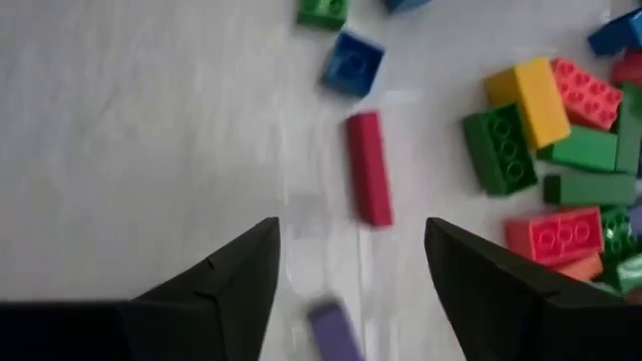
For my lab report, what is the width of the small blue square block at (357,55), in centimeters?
around 3 cm

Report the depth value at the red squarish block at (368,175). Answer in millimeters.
around 212 mm

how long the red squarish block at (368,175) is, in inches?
around 3 in

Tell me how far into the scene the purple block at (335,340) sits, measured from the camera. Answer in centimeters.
around 21 cm

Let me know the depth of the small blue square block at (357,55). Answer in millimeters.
around 215 mm

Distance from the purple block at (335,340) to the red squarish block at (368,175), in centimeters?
around 11 cm

